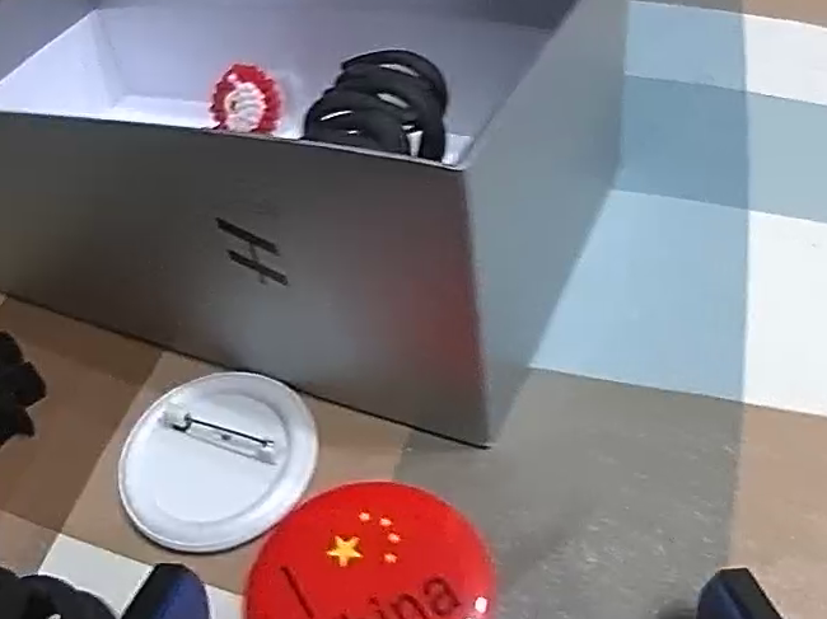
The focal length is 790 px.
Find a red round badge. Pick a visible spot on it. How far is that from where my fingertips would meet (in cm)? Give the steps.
Where the fingertips would meet: pixel (464, 585), depth ≈ 12.9 cm
Red round badge: pixel (368, 595), depth ≈ 12.5 cm
Ahead = object depth - fingertip depth = 12.5 - 12.9 = -0.4 cm
Right of the fingertips ≈ -1.6 cm
Down from the fingertips ≈ 0.1 cm
Straight-line distance = √(ahead² + right² + down²) = √((-0.4)² + (-1.6)² + 0.1²) = 1.7 cm
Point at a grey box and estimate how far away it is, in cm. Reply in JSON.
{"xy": [50, 148], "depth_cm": 13.5}
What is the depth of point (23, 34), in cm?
20.4
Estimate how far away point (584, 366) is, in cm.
16.1
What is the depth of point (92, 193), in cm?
13.9
